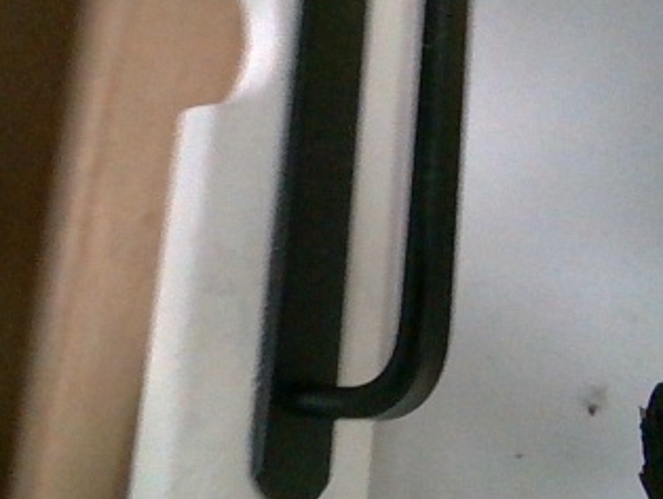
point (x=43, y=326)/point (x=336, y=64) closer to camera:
Point (x=336, y=64).
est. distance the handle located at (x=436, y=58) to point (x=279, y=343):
6.9 cm.
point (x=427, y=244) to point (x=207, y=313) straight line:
4.7 cm.
